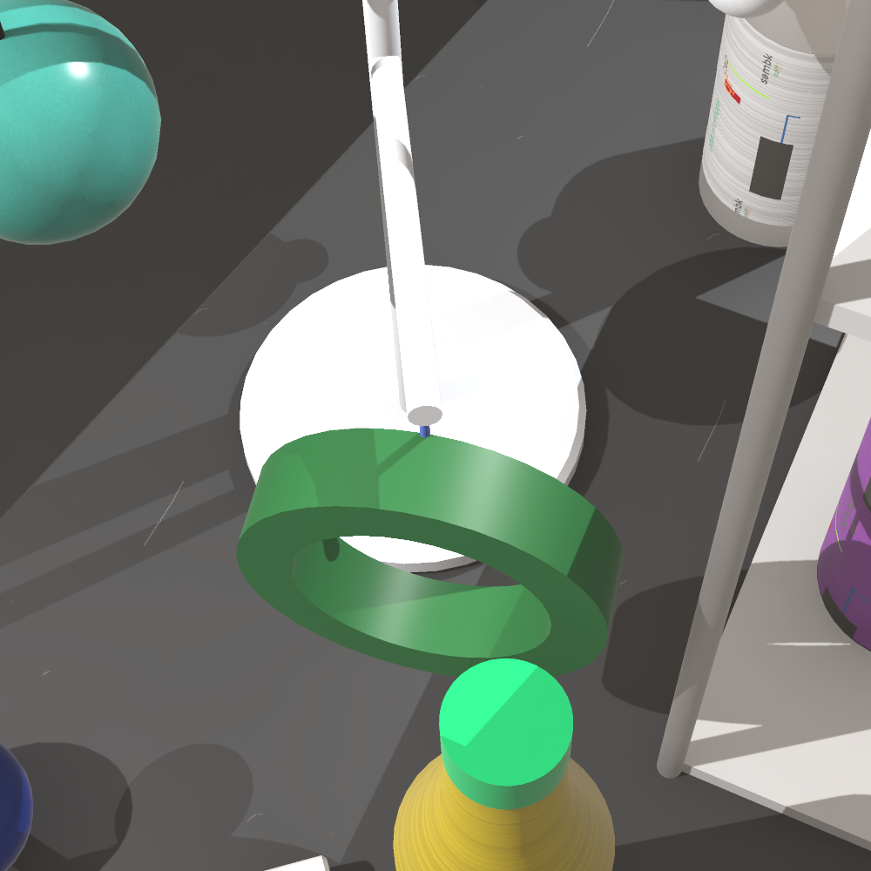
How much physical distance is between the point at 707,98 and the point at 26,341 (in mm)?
1036

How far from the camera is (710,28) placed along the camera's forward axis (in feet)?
2.586

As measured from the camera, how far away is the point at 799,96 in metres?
0.644

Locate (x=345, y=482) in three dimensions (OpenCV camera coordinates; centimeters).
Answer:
(-2.4, 1.2, 45.1)

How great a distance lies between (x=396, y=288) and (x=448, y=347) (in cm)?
24.0

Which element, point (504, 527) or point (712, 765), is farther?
point (712, 765)

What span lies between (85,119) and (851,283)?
7.91 inches

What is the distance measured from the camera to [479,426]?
67.2 centimetres

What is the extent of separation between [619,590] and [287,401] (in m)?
0.150

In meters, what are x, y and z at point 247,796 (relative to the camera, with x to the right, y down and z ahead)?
(-0.067, 0.129, 0.615)

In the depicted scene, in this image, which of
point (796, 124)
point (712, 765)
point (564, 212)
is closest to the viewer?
point (712, 765)

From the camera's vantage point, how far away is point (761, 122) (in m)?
0.665

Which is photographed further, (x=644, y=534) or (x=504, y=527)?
(x=644, y=534)

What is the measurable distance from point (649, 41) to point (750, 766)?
0.347m

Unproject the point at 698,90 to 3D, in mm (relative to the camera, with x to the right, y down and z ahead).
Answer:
(118, -155, 770)

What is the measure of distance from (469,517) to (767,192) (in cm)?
30.8

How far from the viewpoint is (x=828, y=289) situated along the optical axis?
0.355 m

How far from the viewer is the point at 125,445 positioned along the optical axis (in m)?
0.688

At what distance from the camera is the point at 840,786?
0.602 m

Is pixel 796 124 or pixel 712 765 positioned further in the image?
pixel 796 124

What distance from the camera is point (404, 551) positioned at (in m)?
0.646

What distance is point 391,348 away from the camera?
0.691 meters

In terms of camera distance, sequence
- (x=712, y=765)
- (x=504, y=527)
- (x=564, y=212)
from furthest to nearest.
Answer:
(x=564, y=212)
(x=712, y=765)
(x=504, y=527)
